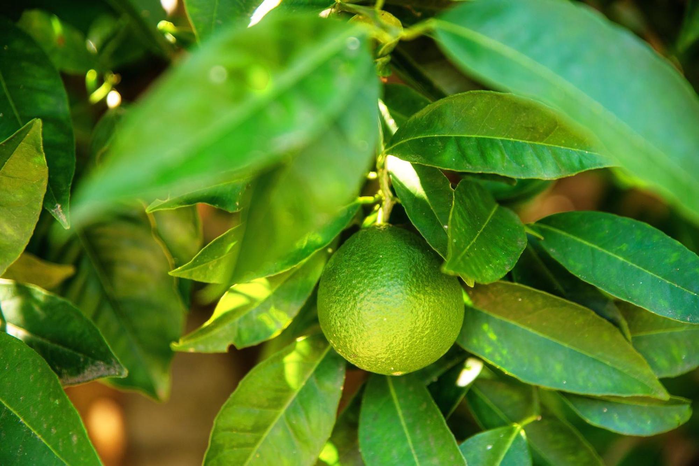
Operator: How far does the camera sit from the green citrus fruit? Answer in a sentence.
Robot: It's 30.6 cm away.
Operator: Report the longest visible dimension of the green leaf at (237, 107). Answer in a sentence.
Robot: My estimate is 8.4 cm.
Operator: Guess how far the green leaf at (237, 107) is from the lens. Answer in a sentence.
Robot: It's about 21.4 cm away.
Operator: In the real world, how wide is the green citrus fruit? Tell me briefly.
Robot: Something like 5.1 cm.
Operator: What distance separates the green leaf at (237, 107) from the green citrus fruit at (388, 302)? Answer in a sentence.
Robot: The distance is about 11.7 cm.
